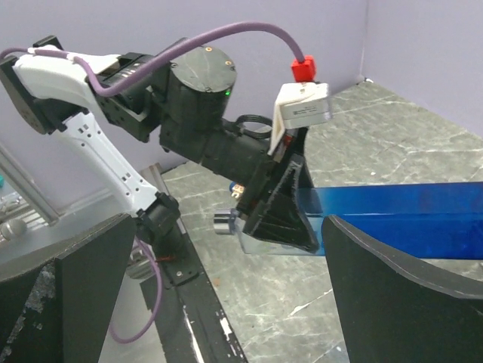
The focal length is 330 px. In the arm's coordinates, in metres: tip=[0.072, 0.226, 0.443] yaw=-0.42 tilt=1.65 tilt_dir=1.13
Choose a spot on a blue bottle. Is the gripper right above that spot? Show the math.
Blue bottle: at (451, 221)
Where the gripper would land: below the image
Gap right in the image ≈ 0.175 m
Gap up in the image ≈ 0.094 m
Image right, in the arm's axes = (cos(yaw), sin(yaw)) = (cos(-0.42), sin(-0.42)) = (0.913, -0.408)
Image up, in the arm's axes = (-sin(yaw), cos(yaw)) = (0.408, 0.913)
Move = gap right · image right + gap up · image up = 0.175 · (0.913, -0.408) + 0.094 · (0.408, 0.913) = (0.198, 0.014) m
New position = tip + move = (0.072, 0.226) + (0.198, 0.014) = (0.270, 0.240) m
Distance to move = √(0.198² + 0.014²) = 0.198 m
Lined up (within 0.02 m)? 0.198 ≥ 0.02, so no
